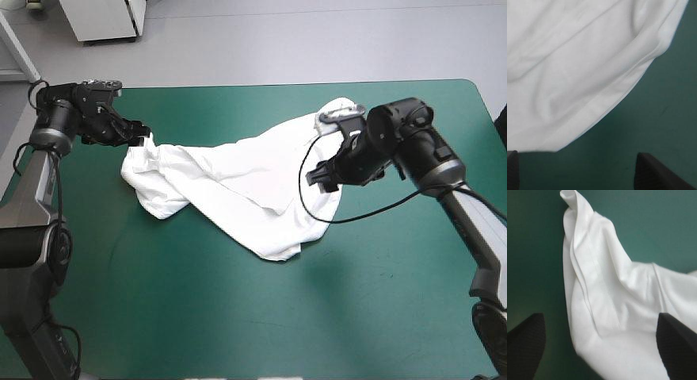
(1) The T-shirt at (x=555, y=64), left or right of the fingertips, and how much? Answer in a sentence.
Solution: Relative to the jaws, the side-to-side position of the T-shirt at (x=555, y=64) is 2.3 centimeters left.
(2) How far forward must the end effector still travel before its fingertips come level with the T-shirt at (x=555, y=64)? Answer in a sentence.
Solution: The remaining forward travel before the fingers are even with the T-shirt at (x=555, y=64) is 17.4 centimeters.
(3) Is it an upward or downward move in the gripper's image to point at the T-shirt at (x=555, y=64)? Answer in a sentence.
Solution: In the gripper's camera frame, the direction toward the T-shirt at (x=555, y=64) is up.
